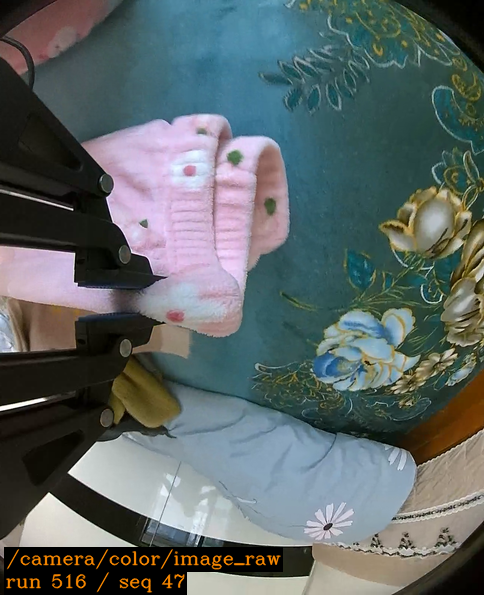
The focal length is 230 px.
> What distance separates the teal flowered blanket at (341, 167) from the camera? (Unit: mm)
169mm
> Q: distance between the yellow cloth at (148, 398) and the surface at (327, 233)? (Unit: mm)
445mm
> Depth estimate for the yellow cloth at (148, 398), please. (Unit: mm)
429mm
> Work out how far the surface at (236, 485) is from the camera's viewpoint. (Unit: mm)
451mm
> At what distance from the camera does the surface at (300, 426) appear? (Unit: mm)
460mm
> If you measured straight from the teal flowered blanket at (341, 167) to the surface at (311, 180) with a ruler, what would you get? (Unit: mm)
33mm
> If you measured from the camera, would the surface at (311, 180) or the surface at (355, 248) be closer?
The surface at (311, 180)
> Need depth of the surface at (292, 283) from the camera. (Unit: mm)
264mm
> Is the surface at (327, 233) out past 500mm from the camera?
No
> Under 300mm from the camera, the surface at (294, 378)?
No
